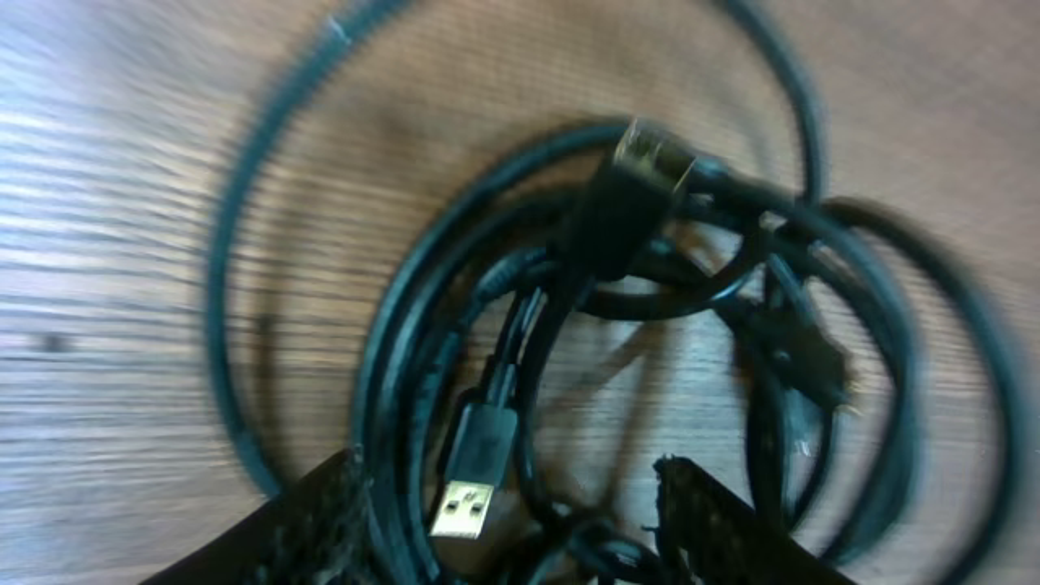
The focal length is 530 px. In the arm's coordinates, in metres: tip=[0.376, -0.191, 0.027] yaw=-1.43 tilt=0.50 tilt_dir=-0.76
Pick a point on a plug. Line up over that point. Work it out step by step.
Plug: pixel (481, 446)
Where the gripper would land: (477, 433)
Offset right in the picture ≈ 0.001 m
Offset up in the picture ≈ -0.003 m
Picture right, in the arm's axes = (cos(yaw), sin(yaw)) = (cos(-1.43), sin(-1.43)) = (0.140, -0.990)
Picture up, in the arm's axes = (-sin(yaw), cos(yaw)) = (0.990, 0.140)
Move = offset right × picture right + offset up × picture up = 0.001 × (0.140, -0.990) + (-0.003) × (0.990, 0.140) = (-0.003, -0.001) m
New position = tip + move = (0.376, -0.191) + (-0.003, -0.001) = (0.373, -0.192) m
Length of the move = √((-0.003)² + (-0.001)²) = 0.003 m
Already lined up (within 0.02 m)? 0.003 < 0.02, so yes
